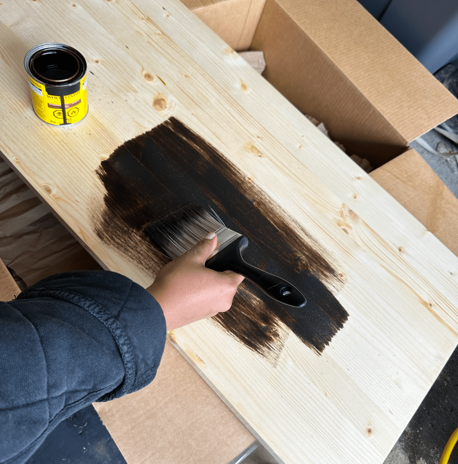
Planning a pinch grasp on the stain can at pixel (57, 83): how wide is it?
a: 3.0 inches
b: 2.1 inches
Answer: a
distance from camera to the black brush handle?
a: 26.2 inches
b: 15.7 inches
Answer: a
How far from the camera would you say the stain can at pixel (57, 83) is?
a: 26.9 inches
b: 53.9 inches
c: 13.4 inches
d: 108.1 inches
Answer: a
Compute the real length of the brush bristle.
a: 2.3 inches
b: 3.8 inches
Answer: b
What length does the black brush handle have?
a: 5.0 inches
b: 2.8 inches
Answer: a
